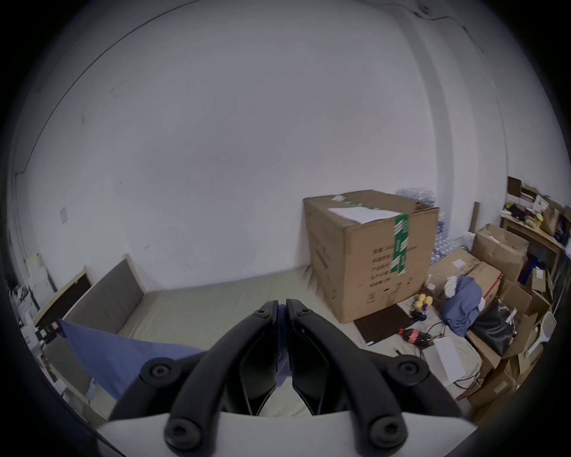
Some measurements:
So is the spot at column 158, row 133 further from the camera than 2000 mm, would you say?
No.

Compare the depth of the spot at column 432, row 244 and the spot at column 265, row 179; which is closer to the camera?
spot at column 432, row 244

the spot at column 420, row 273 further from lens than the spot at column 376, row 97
No.

